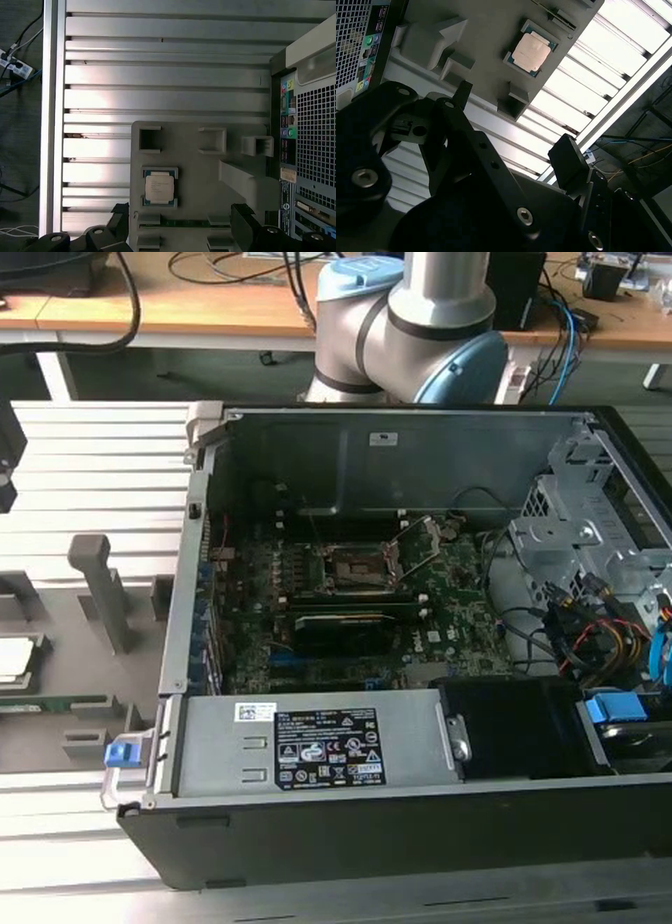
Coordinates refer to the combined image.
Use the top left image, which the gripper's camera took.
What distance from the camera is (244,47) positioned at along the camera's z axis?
1.117 ft

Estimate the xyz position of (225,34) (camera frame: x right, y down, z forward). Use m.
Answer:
(0.095, -0.155, 0.340)

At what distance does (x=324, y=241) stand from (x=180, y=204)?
0.255 metres

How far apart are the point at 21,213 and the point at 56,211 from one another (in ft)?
3.586

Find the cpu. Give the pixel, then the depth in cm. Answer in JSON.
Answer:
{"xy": [159, 187], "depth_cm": 31.4}

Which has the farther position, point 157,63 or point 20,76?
point 20,76

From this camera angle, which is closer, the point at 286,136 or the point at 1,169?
the point at 286,136

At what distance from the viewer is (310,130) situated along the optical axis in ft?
0.838

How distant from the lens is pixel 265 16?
13.43 inches

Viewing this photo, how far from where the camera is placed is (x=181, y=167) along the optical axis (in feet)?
1.084

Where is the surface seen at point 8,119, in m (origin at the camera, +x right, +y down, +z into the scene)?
(-0.889, -0.051, 1.146)

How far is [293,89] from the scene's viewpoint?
0.955 ft

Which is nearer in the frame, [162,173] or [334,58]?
[334,58]

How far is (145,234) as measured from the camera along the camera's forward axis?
1.075 feet

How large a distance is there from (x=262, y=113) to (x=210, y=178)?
13.6cm

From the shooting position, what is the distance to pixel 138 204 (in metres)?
0.327

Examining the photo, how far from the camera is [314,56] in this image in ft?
0.783

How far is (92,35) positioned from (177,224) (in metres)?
0.329
